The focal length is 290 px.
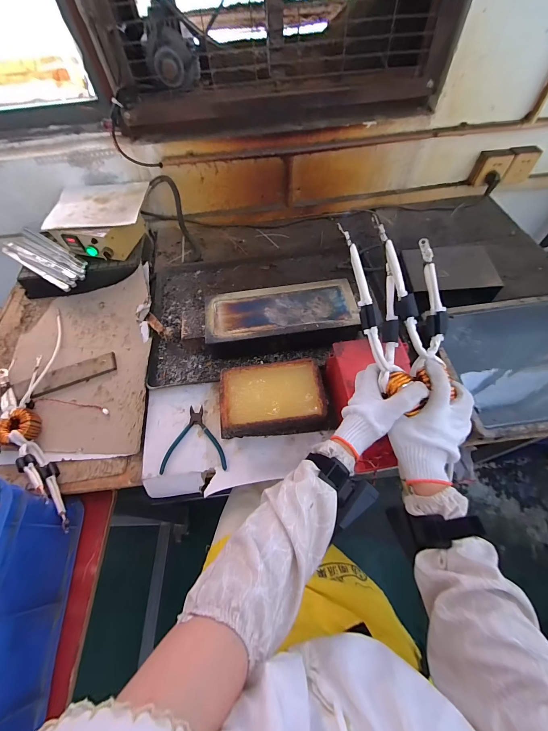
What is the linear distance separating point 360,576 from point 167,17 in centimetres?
124.3

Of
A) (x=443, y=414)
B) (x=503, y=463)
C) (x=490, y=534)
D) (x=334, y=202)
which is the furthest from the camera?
(x=503, y=463)

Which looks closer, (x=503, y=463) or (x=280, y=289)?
(x=280, y=289)

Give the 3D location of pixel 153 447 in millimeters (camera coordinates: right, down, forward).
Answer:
(-247, 168, 597)

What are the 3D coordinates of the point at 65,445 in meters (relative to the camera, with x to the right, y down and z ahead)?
(-0.465, 0.179, 0.647)

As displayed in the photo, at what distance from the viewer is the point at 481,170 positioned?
94.3cm

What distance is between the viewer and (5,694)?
0.41 meters

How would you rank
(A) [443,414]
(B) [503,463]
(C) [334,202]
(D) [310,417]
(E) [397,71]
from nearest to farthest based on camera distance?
(A) [443,414], (D) [310,417], (E) [397,71], (C) [334,202], (B) [503,463]

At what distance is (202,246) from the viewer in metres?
0.94

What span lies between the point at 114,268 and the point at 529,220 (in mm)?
1579

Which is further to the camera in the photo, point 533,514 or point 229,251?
point 533,514

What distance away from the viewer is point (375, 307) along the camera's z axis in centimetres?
39.7

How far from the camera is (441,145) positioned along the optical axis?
2.841 feet

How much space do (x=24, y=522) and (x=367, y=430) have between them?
0.56m

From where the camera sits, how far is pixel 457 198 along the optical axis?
3.258 ft

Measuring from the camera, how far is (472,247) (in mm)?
737

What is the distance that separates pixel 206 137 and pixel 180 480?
35.59 inches

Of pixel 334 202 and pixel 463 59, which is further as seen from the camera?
pixel 334 202

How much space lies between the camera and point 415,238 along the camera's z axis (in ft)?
2.99

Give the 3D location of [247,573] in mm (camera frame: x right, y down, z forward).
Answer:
(-25, 197, 275)

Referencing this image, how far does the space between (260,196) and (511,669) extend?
1122 millimetres

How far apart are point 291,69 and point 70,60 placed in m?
0.54

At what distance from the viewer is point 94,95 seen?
776 millimetres
